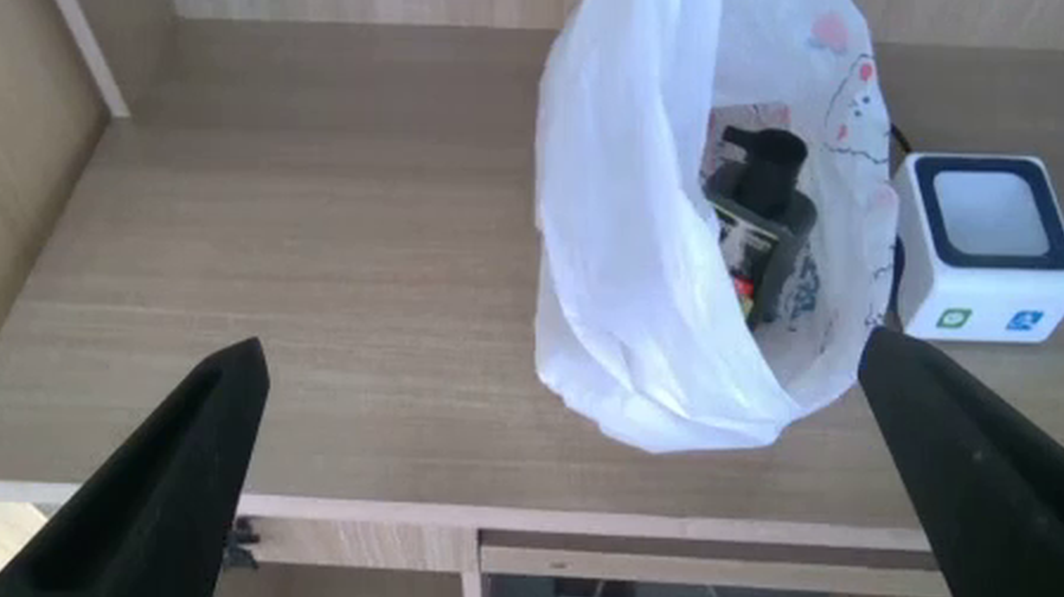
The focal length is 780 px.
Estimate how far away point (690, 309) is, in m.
0.352
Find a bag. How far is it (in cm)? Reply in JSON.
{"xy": [664, 214], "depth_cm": 35.6}
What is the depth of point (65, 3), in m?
0.522
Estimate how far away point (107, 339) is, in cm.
48.3
